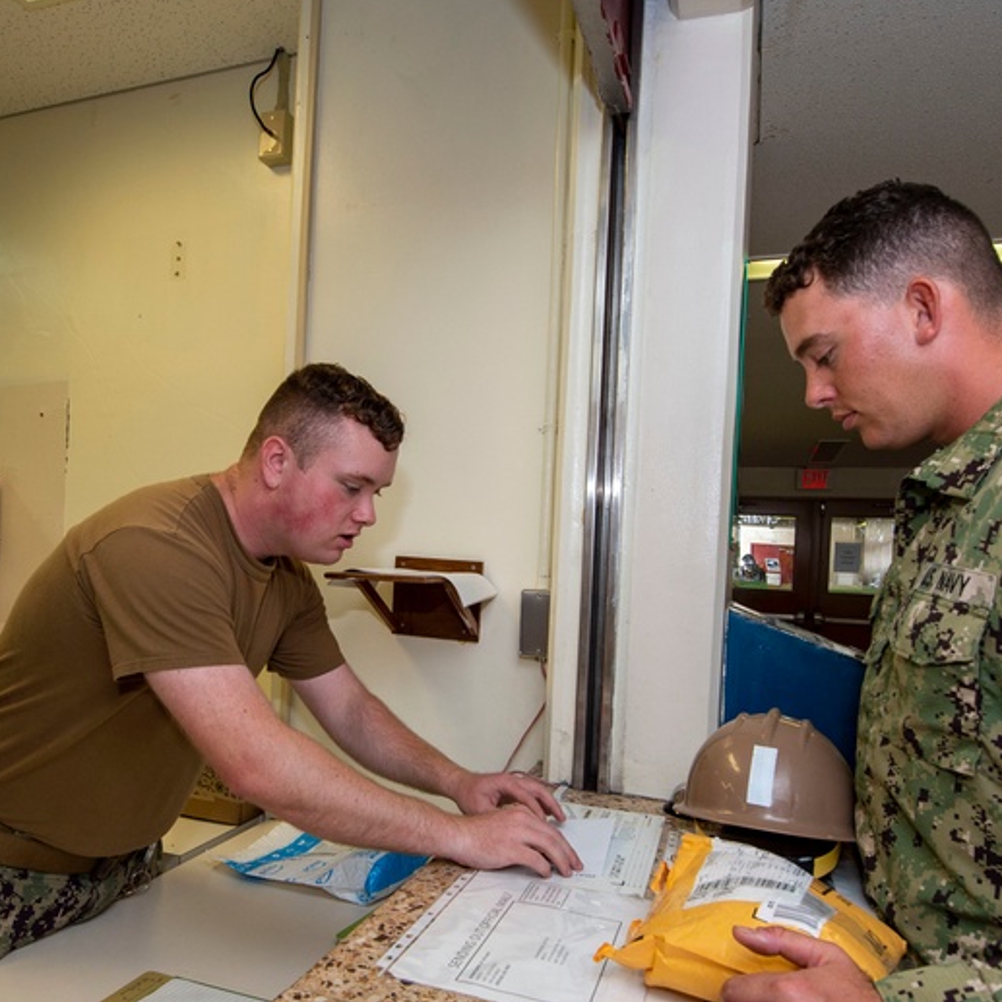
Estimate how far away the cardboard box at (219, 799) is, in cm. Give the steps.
Edges: (193, 786), (260, 817)
Real size ≈ 17.9 cm
Apparent size = √((260 - 193)² + (817 - 786)²) = 74 px
Focal length ≈ 820 px
Depth = focal length · real size / apparent size = 820 · 17.9 / 74 = 198.4 cm
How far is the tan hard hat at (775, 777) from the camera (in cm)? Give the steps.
Edges: (677, 795), (853, 795)
Real size ≈ 23.5 cm
Apparent size = 853 - 677 = 176 px
Depth = focal length · real size / apparent size = 820 · 23.5 / 176 = 109.5 cm
